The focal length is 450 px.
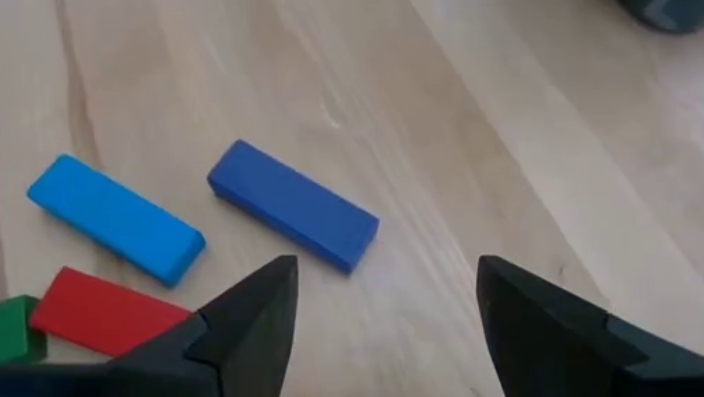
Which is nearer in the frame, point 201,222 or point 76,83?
point 201,222

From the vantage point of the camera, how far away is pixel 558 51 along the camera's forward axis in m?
0.255

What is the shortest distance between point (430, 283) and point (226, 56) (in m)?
0.159

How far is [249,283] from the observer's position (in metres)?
0.087

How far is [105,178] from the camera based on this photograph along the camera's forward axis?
0.194 metres

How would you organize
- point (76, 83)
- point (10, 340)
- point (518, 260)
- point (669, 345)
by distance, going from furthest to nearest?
point (76, 83) > point (518, 260) > point (10, 340) > point (669, 345)

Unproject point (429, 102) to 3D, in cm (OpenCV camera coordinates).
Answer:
(4.0, -5.0, 23.6)

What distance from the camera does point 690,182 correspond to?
8.79 inches

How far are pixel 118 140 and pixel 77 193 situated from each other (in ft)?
0.126

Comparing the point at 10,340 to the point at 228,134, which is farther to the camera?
the point at 228,134

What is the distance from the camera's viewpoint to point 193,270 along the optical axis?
19.4 cm

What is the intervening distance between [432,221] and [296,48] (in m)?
0.121

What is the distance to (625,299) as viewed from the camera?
0.197m

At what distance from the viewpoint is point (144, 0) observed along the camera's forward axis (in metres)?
0.257

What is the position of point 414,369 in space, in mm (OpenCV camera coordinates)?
(25, 68, 181)

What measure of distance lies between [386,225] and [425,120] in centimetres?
6.1

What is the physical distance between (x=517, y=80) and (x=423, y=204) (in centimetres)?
9.3

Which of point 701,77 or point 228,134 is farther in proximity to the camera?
point 701,77

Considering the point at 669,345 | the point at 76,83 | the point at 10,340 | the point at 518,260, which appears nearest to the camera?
the point at 669,345

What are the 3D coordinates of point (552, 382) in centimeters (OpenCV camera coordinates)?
(3.3, 3.0, 7.5)

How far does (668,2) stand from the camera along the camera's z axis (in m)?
0.251

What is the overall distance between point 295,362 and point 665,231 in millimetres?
178

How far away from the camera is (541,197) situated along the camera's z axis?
0.216m
